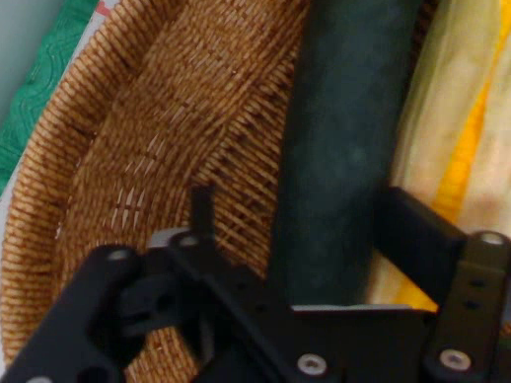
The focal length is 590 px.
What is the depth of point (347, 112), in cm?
19.5
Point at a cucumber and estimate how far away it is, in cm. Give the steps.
Location: (351, 74)
Edge pixels: (292, 90), (400, 113)
Span in the image = sqrt((400 - 292)**2 + (113 - 90)**2) = 110 px
Real span ~ 3.7 cm
Distance from the camera = focal length * real span / span in the image = 590 * 3.7 / 110 = 19.8 cm
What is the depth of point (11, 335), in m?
0.20
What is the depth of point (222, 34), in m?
0.23
